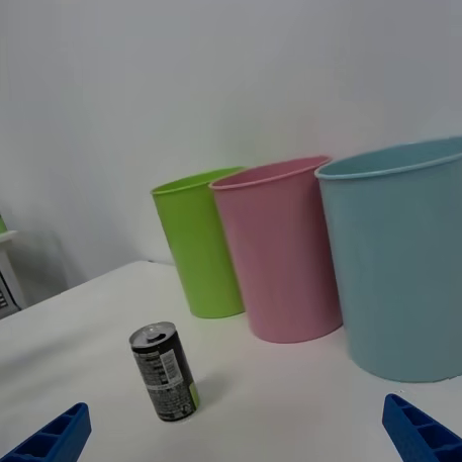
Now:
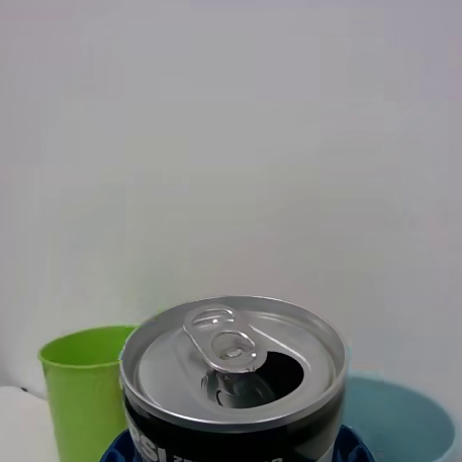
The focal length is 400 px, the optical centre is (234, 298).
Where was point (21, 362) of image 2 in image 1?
[144, 237]
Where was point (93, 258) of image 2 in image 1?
[182, 117]
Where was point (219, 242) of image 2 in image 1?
[281, 57]
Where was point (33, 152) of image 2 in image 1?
[117, 34]
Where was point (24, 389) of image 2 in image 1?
[151, 261]
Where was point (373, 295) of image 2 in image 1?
[425, 55]
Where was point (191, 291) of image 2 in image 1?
[265, 117]
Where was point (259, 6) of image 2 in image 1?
out of view
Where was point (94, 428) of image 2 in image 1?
[201, 239]
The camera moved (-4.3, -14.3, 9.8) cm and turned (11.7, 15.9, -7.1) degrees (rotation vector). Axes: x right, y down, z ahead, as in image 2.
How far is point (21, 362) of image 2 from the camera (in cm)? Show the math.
In image 1: (144, 237)
Lens distortion: small
Corrected for the turn = (144, 237) rotated by (-11.7, -15.9, 7.1) degrees = (23, 298)
Shift in y = 298 − 362 = -64 px
Pixels from centre = 298 − 298 = 0 px
Depth = (focal length × move down − pixels from centre × move ahead) ÷ shift = (400 × (-14.3) − 0 × 9.8) ÷ (-64) = (-5720 − 0) ÷ (-64) = -5720 ÷ (-64) = 89.4 cm
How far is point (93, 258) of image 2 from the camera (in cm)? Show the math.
In image 1: (182, 117)
Lens distortion: small
Corrected for the turn = (182, 117) rotated by (-11.7, -15.9, 7.1) degrees = (89, 188)
Shift in y = 188 − 258 = -70 px
Pixels from centre = 188 − 298 = -110 px
Depth = (focal length × move down − pixels from centre × move ahead) ÷ shift = (400 × (-14.3) − (-110) × 9.8) ÷ (-70) = (-5720 − (-1078)) ÷ (-70) = -4642 ÷ (-70) = 66.3 cm
